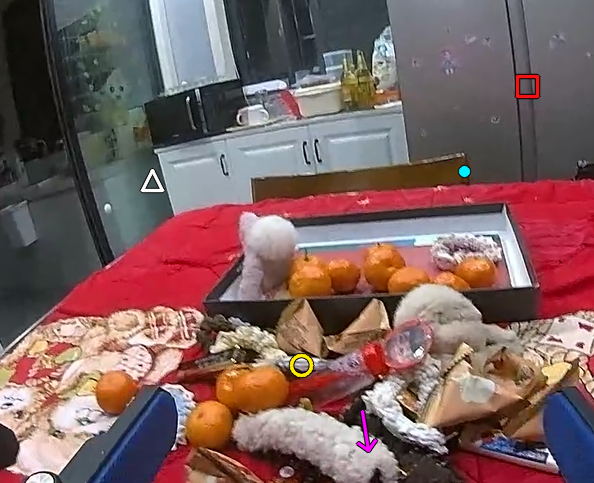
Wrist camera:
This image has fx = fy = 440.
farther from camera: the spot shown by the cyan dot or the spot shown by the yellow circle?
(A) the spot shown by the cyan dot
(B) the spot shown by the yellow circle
A
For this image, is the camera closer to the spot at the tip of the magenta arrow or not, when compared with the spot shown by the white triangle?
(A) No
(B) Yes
B
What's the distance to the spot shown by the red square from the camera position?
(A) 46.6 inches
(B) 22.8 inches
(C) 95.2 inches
A
